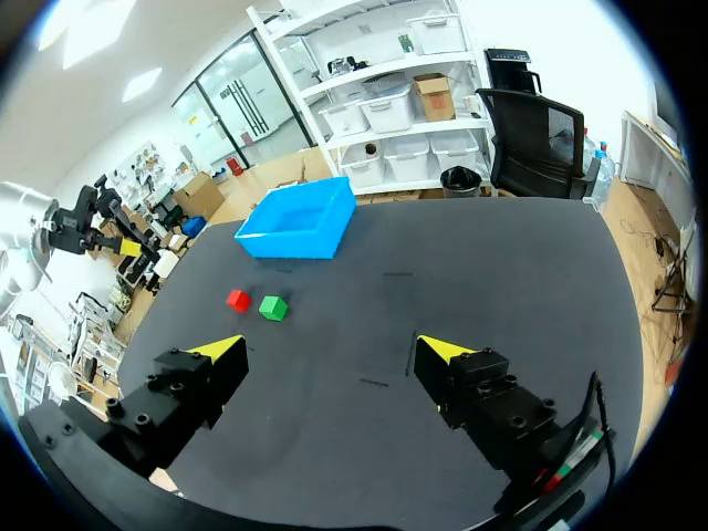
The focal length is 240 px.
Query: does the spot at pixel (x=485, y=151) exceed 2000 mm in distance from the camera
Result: no
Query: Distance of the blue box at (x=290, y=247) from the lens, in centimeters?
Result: Its depth is about 42.6 cm.
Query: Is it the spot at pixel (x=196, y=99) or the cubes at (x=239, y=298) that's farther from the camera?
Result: Farther: the spot at pixel (x=196, y=99)
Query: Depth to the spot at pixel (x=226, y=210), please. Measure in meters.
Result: Around 2.848 m.
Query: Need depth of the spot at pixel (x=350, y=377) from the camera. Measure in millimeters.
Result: Approximately 260 mm.
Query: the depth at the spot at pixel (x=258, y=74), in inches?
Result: That's 101.7 in.
